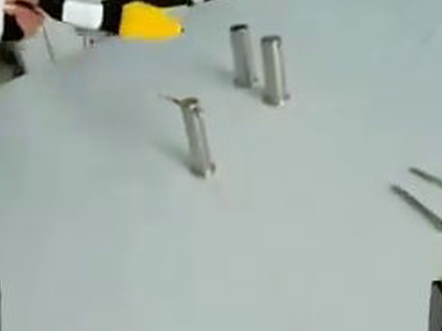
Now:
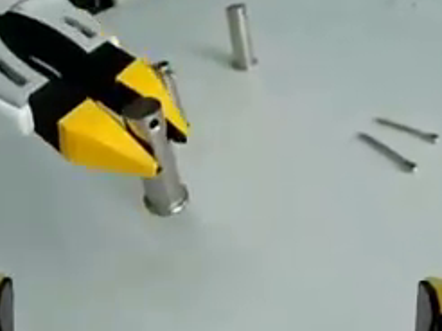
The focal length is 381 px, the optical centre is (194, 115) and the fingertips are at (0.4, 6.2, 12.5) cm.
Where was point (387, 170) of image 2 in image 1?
[419, 227]
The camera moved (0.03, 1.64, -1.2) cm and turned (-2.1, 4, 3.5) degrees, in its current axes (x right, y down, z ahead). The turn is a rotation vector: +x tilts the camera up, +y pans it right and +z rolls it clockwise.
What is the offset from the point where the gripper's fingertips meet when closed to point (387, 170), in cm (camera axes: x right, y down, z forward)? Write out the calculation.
In image 1: (419, 227)
Lens distortion: too large to triangulate
Estimated depth ≈ 22.8 cm
Right of the camera ≈ 12.8 cm
Down from the camera ≈ 3.6 cm
Offset = (right, down, depth) - fingertips = (12.8, 3.6, 22.8) - (0.4, 6.2, 12.5) = (12.4, -2.6, 10.3) cm
Between the fingers? no
